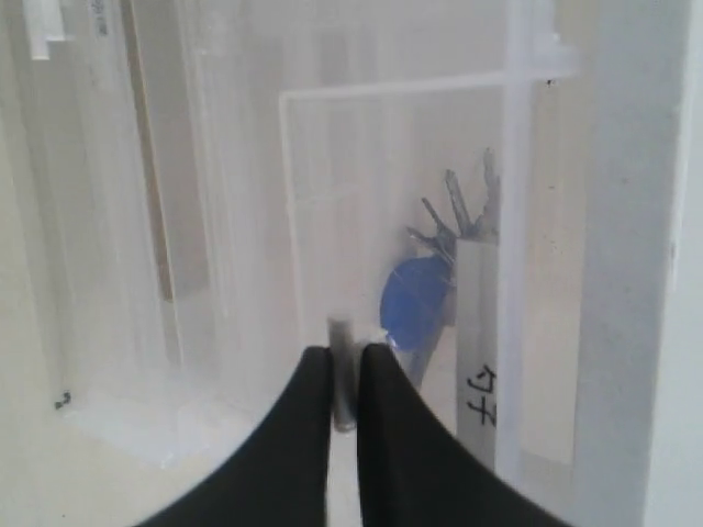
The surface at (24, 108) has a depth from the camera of 0.221 m.
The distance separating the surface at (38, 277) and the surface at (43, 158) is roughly 0.050 m.
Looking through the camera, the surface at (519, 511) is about 0.063 m away.
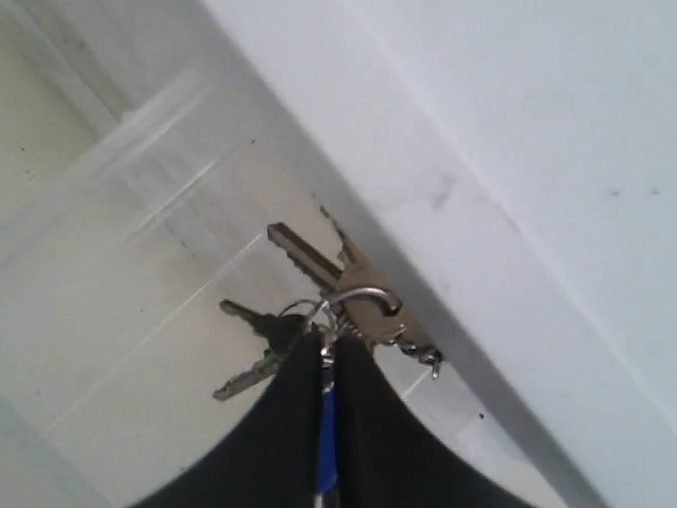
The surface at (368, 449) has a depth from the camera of 0.073 m.
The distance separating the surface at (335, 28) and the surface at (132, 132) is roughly 0.242 m.
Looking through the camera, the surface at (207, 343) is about 0.297 m away.
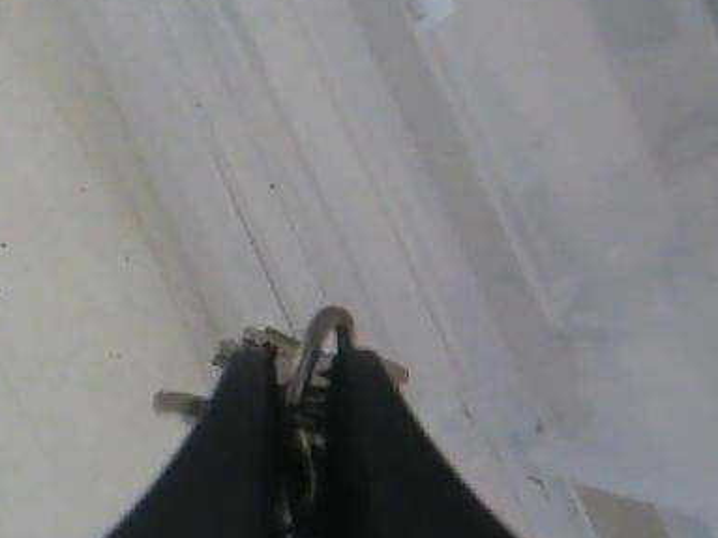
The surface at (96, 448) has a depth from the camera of 0.265 m.
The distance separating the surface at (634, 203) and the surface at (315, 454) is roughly 0.047 m.
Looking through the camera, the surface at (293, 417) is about 0.102 m away.
